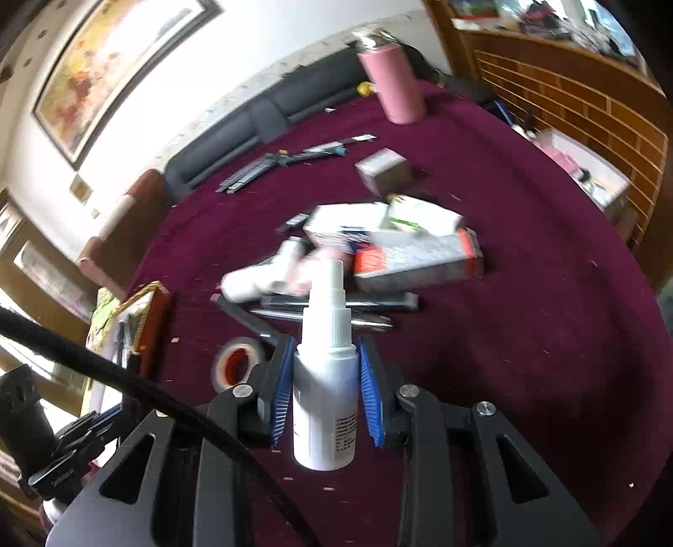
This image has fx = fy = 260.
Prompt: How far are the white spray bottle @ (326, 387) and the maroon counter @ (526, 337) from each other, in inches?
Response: Approximately 5.6 in.

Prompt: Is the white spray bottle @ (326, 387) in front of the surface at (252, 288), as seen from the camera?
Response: Yes.

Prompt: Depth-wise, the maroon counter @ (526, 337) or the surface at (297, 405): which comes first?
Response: It's the surface at (297, 405).

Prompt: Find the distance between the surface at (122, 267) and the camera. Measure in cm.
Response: Its depth is about 121.9 cm.

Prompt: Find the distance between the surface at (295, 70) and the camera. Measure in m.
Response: About 1.204 m.

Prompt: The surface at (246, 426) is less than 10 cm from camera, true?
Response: Yes.

